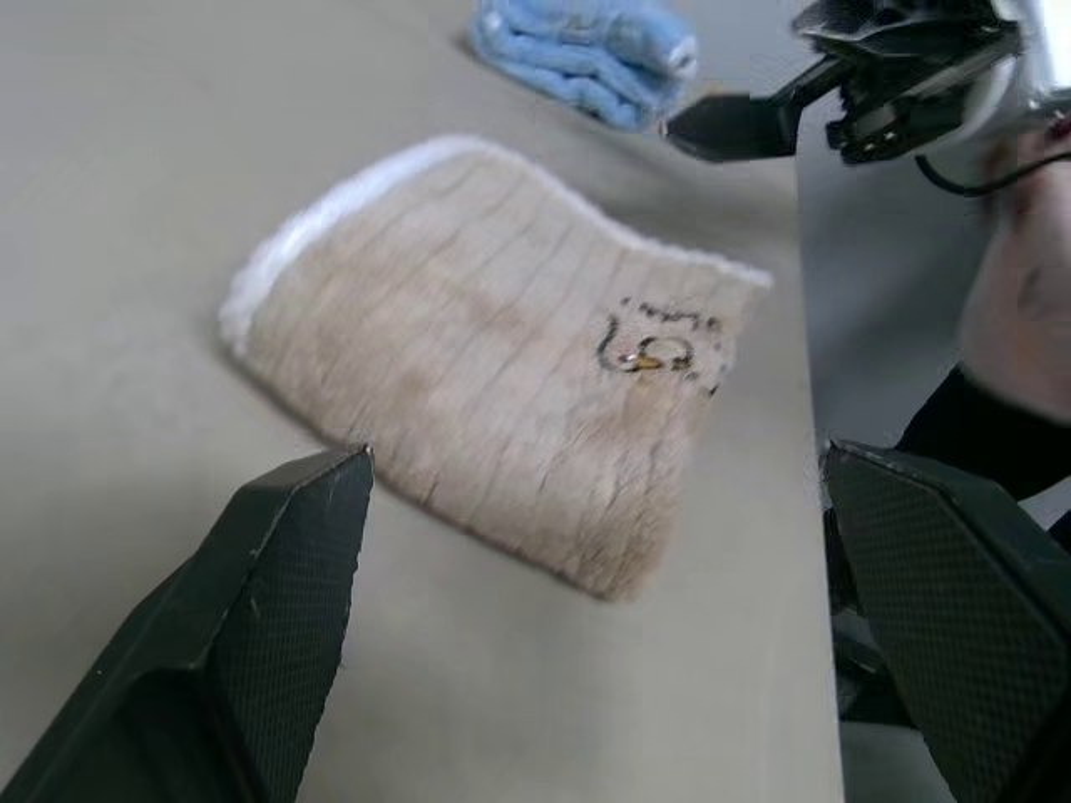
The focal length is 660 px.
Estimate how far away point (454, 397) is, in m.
0.168
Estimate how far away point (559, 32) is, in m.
0.425
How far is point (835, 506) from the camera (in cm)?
9.9
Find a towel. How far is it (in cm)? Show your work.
Pixel: (486, 360)
Edges: (269, 239), (690, 440)
Size in pixels = sqrt((690 - 269)^2 + (440 - 239)^2) = 467 px
Physical size: about 13.0 cm
Depth = focal length * physical size / size in pixels = 660 * 13.0 / 467 = 18.4 cm
